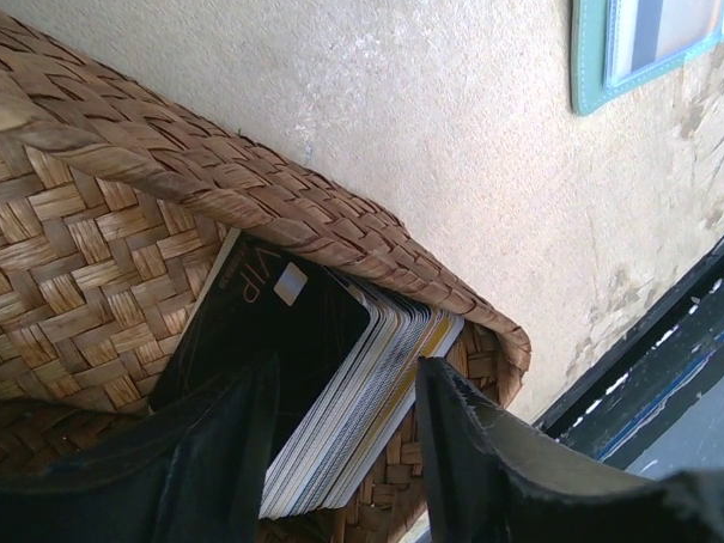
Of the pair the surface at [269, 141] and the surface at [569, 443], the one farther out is the surface at [569, 443].
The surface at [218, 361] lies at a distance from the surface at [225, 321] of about 1.3 centimeters.
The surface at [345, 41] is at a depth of 15.5 centimeters.
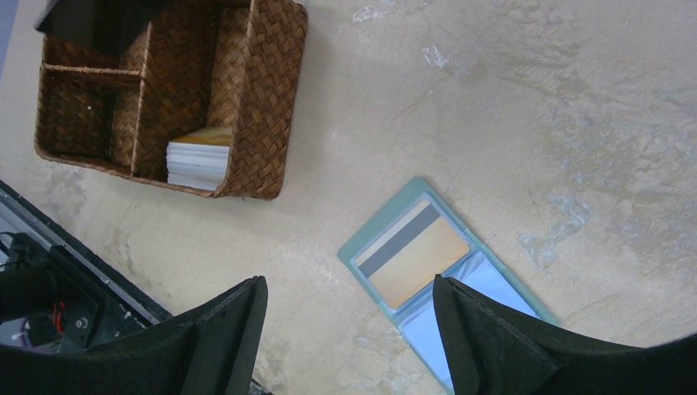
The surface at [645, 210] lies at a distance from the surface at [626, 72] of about 9.8 centimeters.
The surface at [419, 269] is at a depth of 30.2 centimeters.
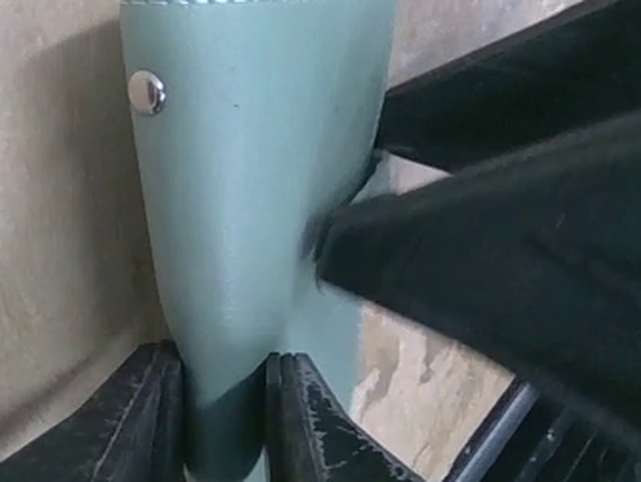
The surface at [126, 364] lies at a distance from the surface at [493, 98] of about 10.0 centimeters.
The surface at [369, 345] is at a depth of 22.6 centimeters.
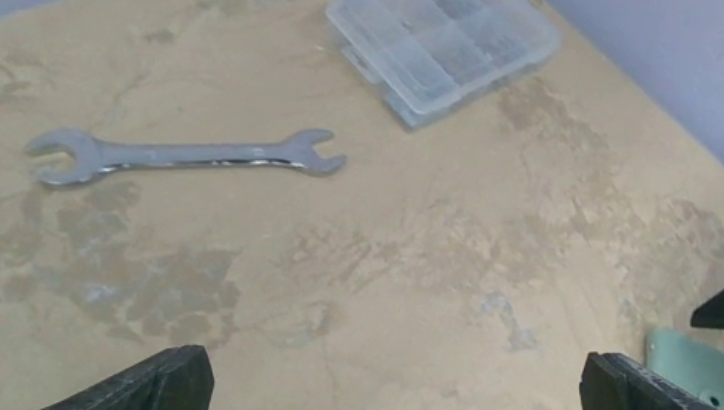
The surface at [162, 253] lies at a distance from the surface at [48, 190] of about 9.0 centimeters.
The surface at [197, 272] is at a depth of 47.8 centimeters.
